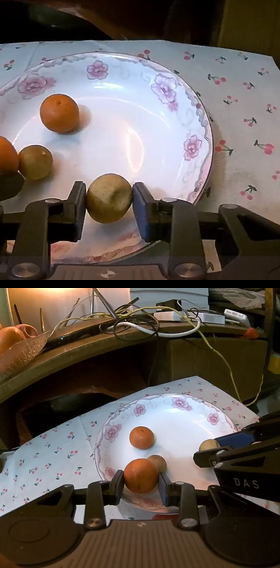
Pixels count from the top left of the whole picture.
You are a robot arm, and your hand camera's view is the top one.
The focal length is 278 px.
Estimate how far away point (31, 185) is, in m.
0.195
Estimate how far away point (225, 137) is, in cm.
21.1
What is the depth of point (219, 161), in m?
0.197
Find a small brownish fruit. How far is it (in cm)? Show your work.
Pixel: (36, 161)
Edge pixels: (35, 144), (36, 181)
Apparent span = sqrt((36 - 35)^2 + (181 - 144)^2) = 37 px
Real span: about 2.5 cm
Depth = focal length * real span / apparent span = 278 * 2.5 / 37 = 18.8 cm
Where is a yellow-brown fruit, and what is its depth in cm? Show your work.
Pixel: (109, 197)
Edge pixels: (109, 173), (109, 223)
Apparent span = 223 - 173 = 50 px
Real span: about 2.5 cm
Depth = focal length * real span / apparent span = 278 * 2.5 / 50 = 13.9 cm
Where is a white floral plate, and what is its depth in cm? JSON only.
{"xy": [145, 127], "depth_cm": 21.6}
